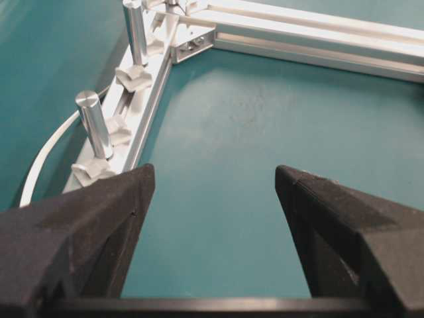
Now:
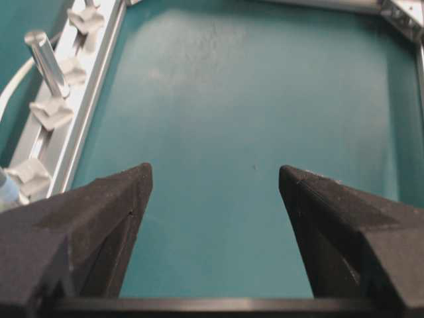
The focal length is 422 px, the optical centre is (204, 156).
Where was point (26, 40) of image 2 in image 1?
[78, 101]
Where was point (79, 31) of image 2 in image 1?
[125, 89]
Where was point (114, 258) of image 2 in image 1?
on the gripper
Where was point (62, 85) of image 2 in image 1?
[106, 145]
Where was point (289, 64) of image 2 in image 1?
[338, 132]
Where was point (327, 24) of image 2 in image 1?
[377, 91]
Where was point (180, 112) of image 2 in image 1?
[224, 178]
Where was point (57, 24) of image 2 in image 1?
[101, 79]
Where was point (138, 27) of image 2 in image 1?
[183, 86]
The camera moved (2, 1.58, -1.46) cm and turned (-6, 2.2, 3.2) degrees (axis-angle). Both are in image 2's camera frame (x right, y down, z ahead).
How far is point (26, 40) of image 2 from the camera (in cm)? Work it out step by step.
In image 1: (78, 101)
Lens distortion: small
With the camera's turn undone = (78, 101) rotated by (6, -2.2, -3.2) degrees = (53, 62)
Parallax in x = 53 - 26 = 27 px
Pixels from centre = 53 - 204 = -151 px
Depth = (focal length * move right - pixels from centre * move ahead) / parallax = (422 * 2 - (-151) * (-1.46)) / 27 = (844 - 220.46) / 27 = 623.54 / 27 = 23.1 cm
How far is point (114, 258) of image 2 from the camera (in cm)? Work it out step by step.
In image 1: it moves with the camera, so can't triangulate
Depth by eye ≈ 13.2 cm
